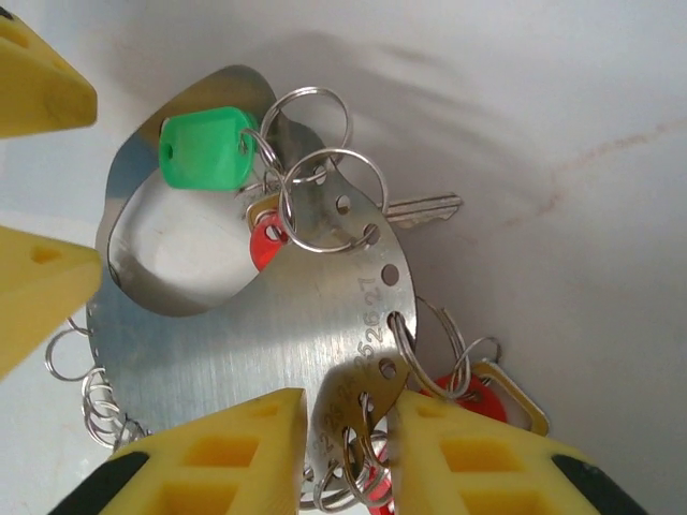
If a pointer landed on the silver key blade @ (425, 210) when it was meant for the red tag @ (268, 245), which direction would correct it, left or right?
Left.
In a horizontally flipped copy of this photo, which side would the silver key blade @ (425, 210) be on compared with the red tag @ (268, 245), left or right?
Left.
